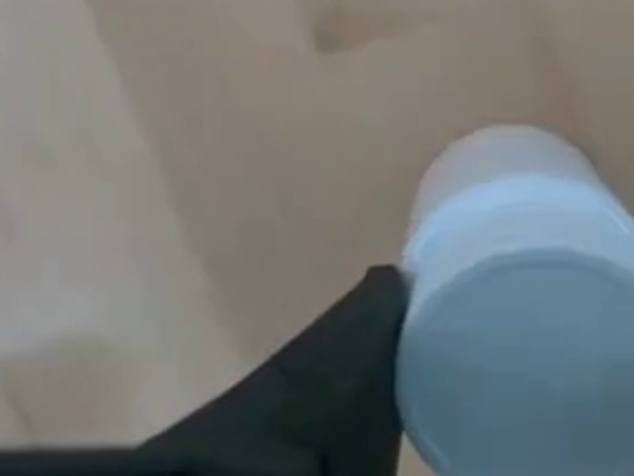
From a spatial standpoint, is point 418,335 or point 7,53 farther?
point 7,53

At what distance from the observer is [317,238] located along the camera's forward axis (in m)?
0.175

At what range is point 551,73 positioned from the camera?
146 millimetres

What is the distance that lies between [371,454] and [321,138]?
9.8 centimetres

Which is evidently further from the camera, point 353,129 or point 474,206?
point 353,129

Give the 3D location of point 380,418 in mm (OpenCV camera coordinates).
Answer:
(8, 21, 85)

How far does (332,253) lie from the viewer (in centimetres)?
17.5

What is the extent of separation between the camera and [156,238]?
19.0 centimetres

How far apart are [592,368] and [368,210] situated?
0.300ft

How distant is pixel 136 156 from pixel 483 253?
122 millimetres

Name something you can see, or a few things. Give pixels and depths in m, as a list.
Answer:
- upright pill bottle (538, 328): 0.082 m

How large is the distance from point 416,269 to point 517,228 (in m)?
0.017

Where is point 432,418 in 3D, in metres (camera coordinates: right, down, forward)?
(0.014, 0.022, 0.088)

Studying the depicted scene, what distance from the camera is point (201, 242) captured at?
0.186 m

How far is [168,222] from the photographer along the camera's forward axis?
18.8cm

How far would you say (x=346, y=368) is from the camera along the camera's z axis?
7.5cm

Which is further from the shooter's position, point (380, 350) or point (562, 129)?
point (562, 129)

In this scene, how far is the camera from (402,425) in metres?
0.093
